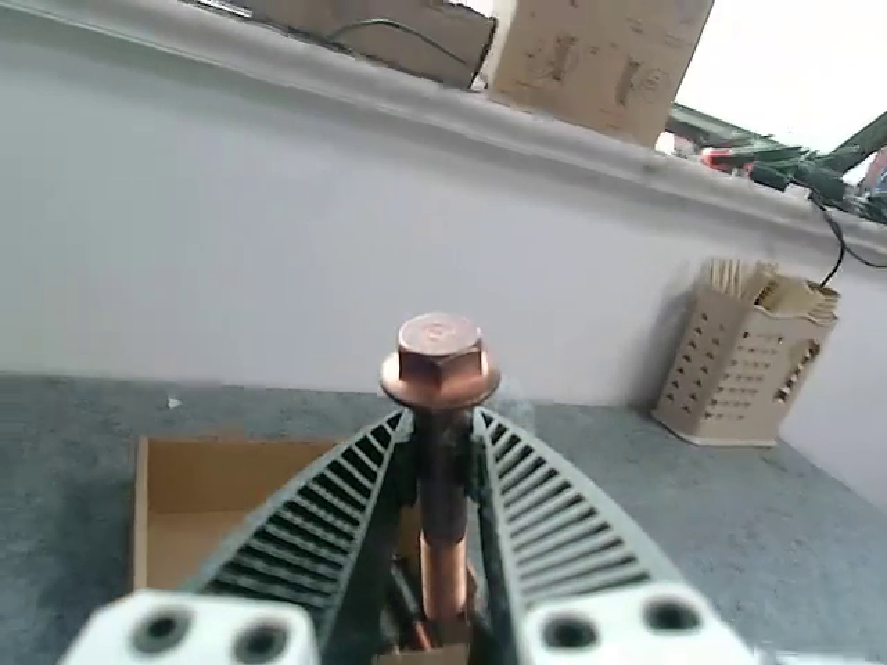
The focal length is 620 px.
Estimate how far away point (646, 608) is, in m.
0.07
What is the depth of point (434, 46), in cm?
45.6
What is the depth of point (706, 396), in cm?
63.3
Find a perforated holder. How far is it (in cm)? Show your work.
Position in the image: (743, 360)
Edge pixels: (715, 444), (766, 310)
Size in the image = sqrt((766 - 715)^2 + (444 - 310)^2) = 143 px
Physical size ≈ 14.9 cm
Distance from the camera = focal length * physical size / size in the image = 620 * 14.9 / 143 = 64.6 cm
